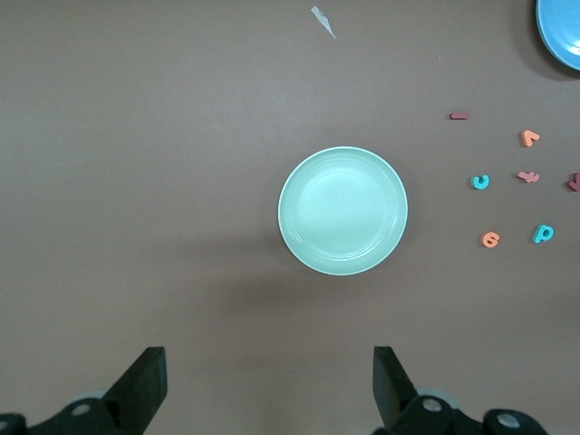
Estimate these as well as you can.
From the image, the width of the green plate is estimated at 19.6 cm.
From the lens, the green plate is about 55.2 cm away.
